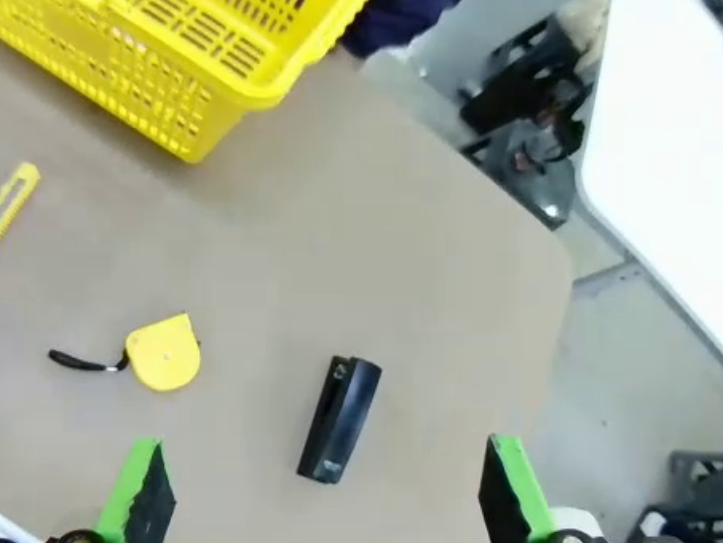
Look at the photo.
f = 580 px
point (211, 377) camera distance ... 1.6ft
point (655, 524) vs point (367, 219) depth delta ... 4.2ft
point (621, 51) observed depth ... 3.6ft
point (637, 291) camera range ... 7.5ft
